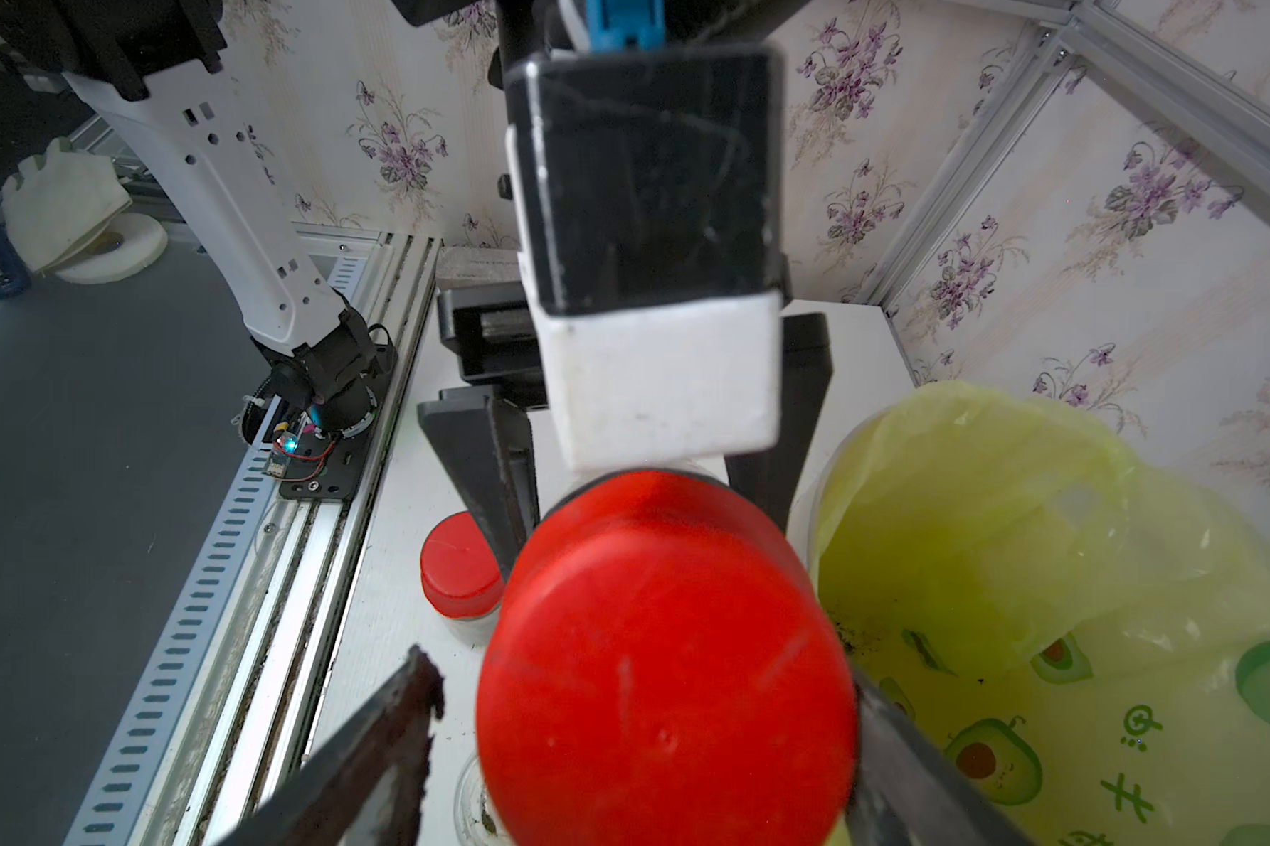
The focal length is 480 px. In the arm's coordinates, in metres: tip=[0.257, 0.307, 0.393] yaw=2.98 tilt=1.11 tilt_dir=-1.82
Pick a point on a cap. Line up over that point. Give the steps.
Cap: pixel (666, 680)
Where the gripper would land: (626, 689)
Error right in the picture ≈ 0.000 m
Error up in the picture ≈ -0.003 m
Picture right, in the arm's axes = (cos(yaw), sin(yaw)) = (cos(2.98), sin(2.98)) = (-0.987, 0.161)
Picture up, in the arm's axes = (-sin(yaw), cos(yaw)) = (-0.161, -0.987)
Move = error right × picture right + error up × picture up = 0.000 × (-0.987, 0.161) + (-0.003) × (-0.161, -0.987) = (0.000, 0.003) m
Target = tip + move = (0.257, 0.307) + (0.000, 0.003) = (0.257, 0.310) m
Distance to move = √(0.000² + 0.003²) = 0.003 m
Lined up already (within 0.02 m)? 0.003 < 0.02, so yes
